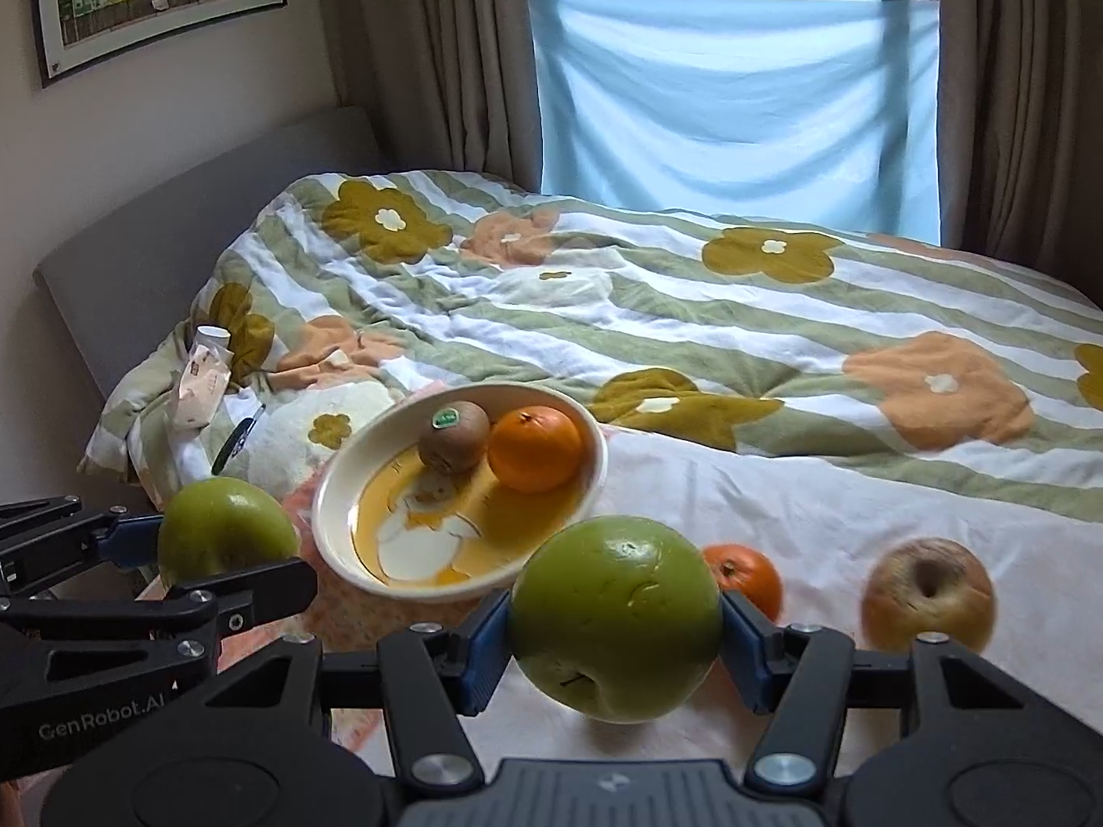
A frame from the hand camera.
How broad is the orange seen at <536, 449>? (Unit: centimetres)
=> 6.2
Let's figure out how wide the green fruit seen at <614, 618> is. (Unit: centimetres)
=> 4.6
Calculate the distance from the flowered quilt seen at <884, 357> to the bowl seen at <384, 445>. (Unit: centimetres)
=> 70.6
